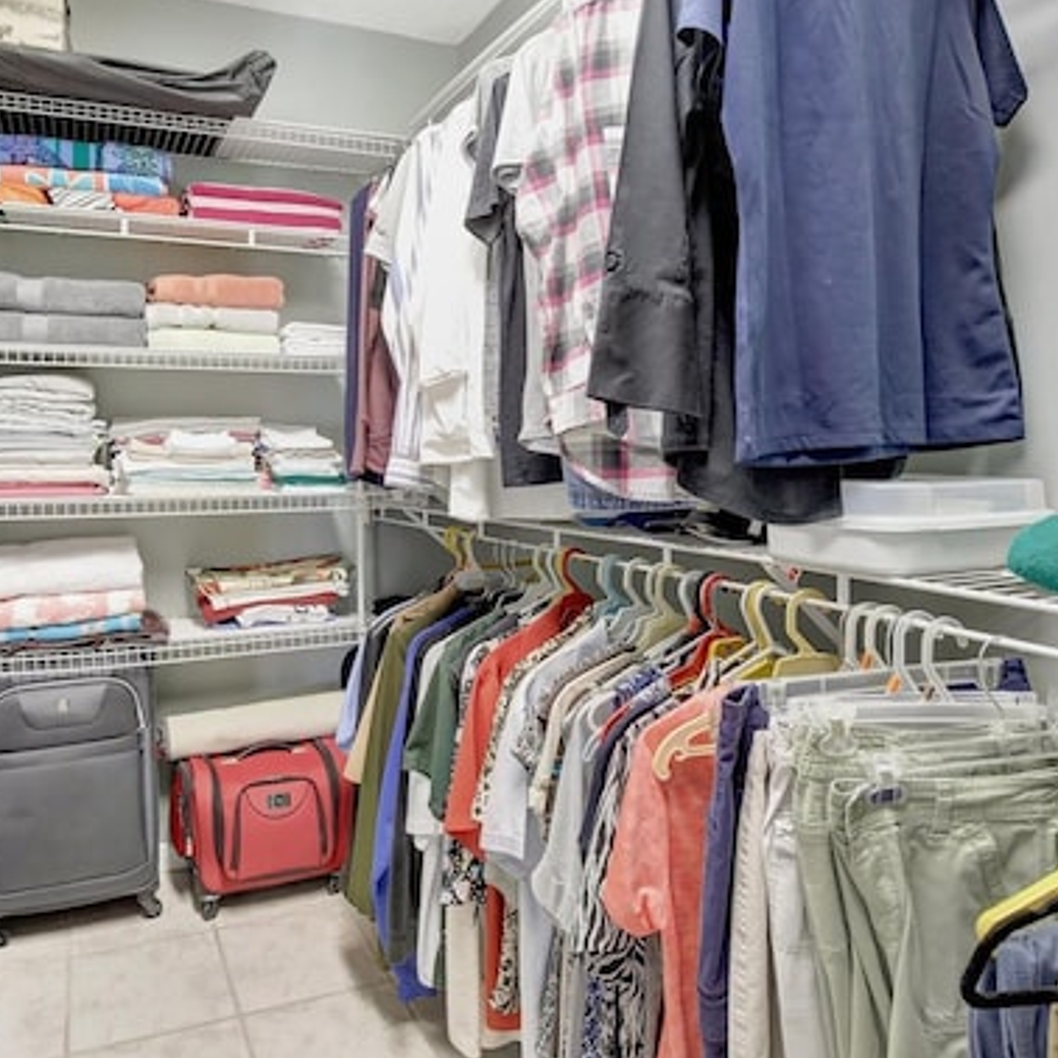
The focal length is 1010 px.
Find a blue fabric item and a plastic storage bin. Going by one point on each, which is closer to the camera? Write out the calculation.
Blue fabric item: pixel (398, 796), depth ≈ 165.3 cm
Plastic storage bin: pixel (916, 527), depth ≈ 104.3 cm
Comparison: 104.3 < 165.3
Answer: plastic storage bin
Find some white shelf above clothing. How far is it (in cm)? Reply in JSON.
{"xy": [141, 505], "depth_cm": 217.7}
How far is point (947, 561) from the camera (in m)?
1.076
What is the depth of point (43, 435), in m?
2.084
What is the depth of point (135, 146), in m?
2.184
